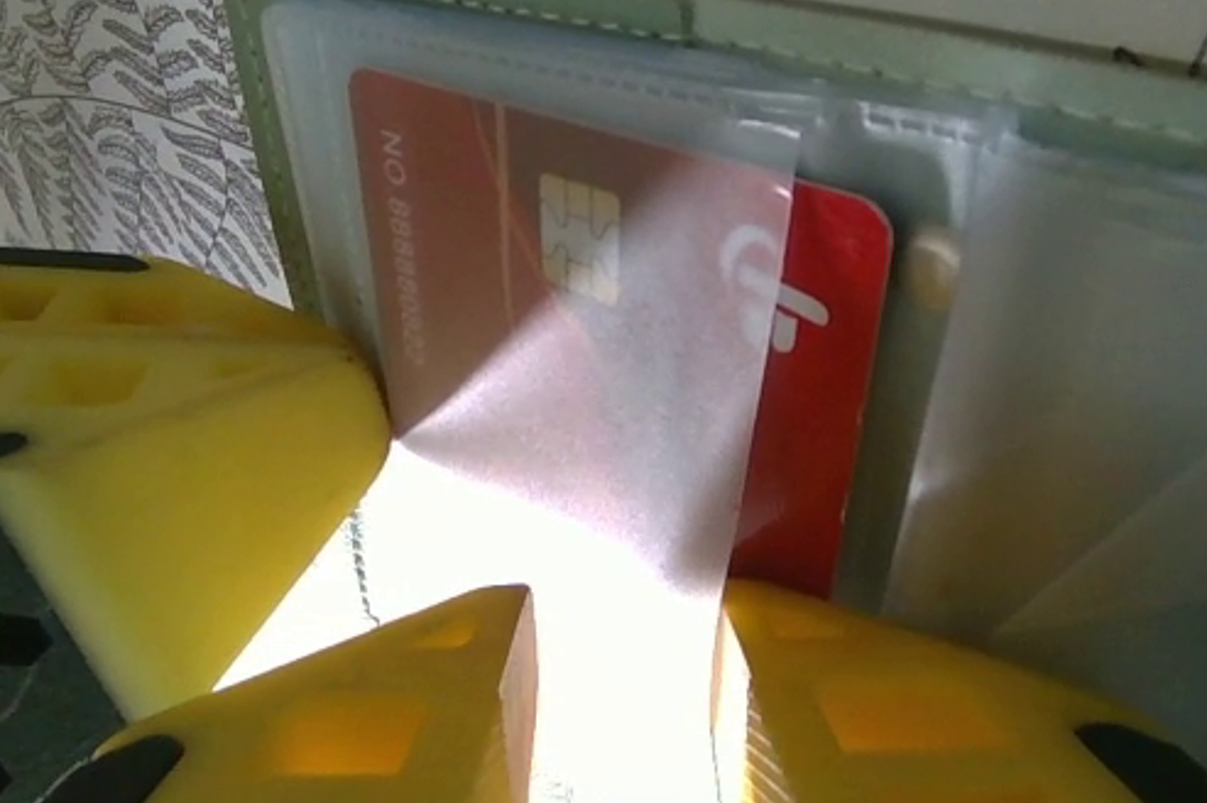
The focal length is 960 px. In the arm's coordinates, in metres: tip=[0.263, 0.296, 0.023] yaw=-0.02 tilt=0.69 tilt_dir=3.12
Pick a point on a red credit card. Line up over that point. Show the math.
Red credit card: at (840, 233)
Where the gripper would land: (653, 600)
Offset right in the picture ≈ 0.016 m
Offset up in the picture ≈ 0.044 m
Picture right, in the arm's axes = (cos(yaw), sin(yaw)) = (cos(-0.02), sin(-0.02)) = (1.000, -0.020)
Picture up, in the arm's axes = (-sin(yaw), cos(yaw)) = (0.020, 1.000)
Move = offset right × picture right + offset up × picture up = 0.016 × (1.000, -0.020) + 0.044 × (0.020, 1.000) = (0.017, 0.044) m
Target = tip + move = (0.263, 0.296) + (0.017, 0.044) = (0.280, 0.340) m
Distance to move = √(0.017² + 0.044²) = 0.047 m
Lined up to begin with (within 0.02 m)? 0.047 ≥ 0.02, so no
